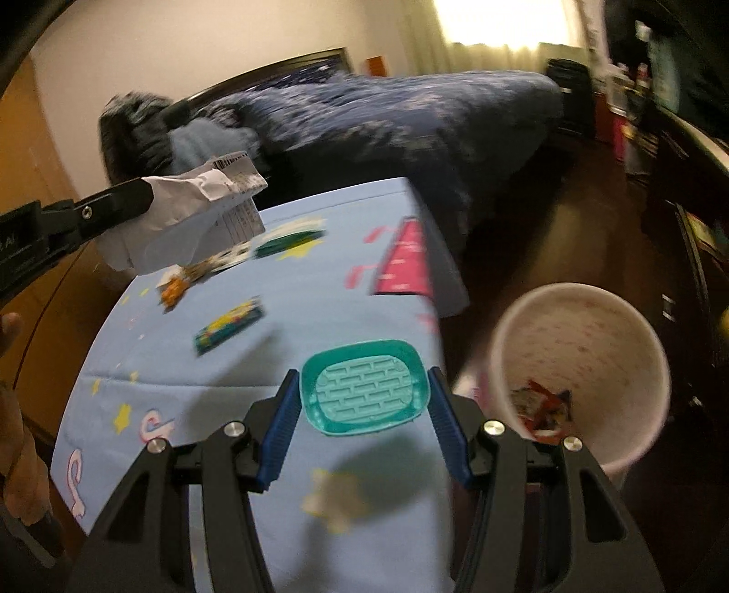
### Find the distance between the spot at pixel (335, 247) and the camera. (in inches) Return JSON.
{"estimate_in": 11.4}

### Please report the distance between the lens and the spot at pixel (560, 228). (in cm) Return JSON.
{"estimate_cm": 92.9}

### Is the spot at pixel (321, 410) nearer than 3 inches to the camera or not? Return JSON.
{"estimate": false}

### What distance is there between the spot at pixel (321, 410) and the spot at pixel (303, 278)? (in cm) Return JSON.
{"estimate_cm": 17.5}

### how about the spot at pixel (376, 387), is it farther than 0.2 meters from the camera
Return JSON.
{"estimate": false}

